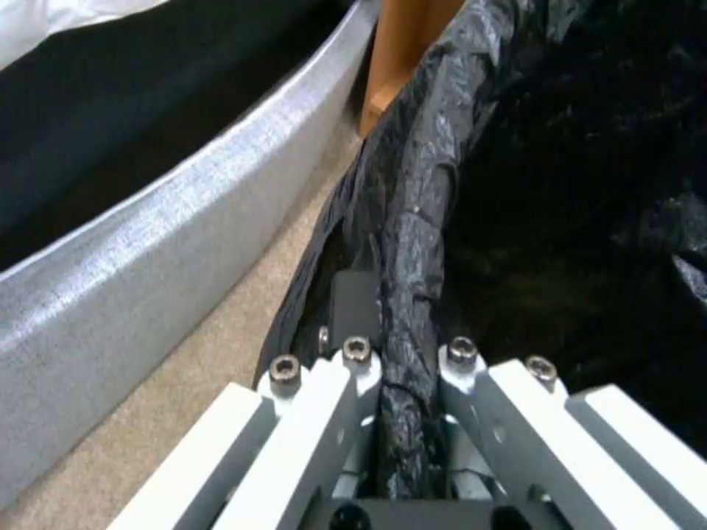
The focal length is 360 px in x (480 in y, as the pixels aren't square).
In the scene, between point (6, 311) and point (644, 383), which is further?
point (6, 311)

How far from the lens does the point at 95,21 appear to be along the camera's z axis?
0.241 meters

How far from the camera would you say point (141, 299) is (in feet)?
1.187

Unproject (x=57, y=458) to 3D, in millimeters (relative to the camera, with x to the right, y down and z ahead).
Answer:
(-316, 155, 378)

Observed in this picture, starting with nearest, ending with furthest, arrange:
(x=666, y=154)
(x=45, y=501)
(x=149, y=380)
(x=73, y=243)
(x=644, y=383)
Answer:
(x=666, y=154)
(x=644, y=383)
(x=73, y=243)
(x=45, y=501)
(x=149, y=380)

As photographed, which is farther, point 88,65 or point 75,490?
point 75,490

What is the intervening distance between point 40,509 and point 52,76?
0.327 metres

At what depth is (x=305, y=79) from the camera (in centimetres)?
50.9

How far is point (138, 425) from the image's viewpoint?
0.418 m

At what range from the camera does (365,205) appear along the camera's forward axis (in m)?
0.141

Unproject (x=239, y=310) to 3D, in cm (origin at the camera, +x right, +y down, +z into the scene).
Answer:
(-16.5, 5.0, 51.7)

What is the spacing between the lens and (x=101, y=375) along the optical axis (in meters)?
0.369

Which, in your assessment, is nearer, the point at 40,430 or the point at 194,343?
the point at 40,430

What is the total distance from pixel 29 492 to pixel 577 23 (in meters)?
0.542

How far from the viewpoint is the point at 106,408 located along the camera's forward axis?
1.330 feet

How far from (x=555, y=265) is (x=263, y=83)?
36.3 centimetres

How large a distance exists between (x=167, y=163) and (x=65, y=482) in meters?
0.278

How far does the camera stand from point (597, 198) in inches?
8.16

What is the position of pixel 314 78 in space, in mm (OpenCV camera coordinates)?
(-57, -204, 527)

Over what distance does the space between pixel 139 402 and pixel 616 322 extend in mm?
481

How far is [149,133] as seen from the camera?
0.322 meters

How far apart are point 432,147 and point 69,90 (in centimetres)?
27.5

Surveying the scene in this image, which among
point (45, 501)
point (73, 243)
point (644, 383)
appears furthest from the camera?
point (45, 501)
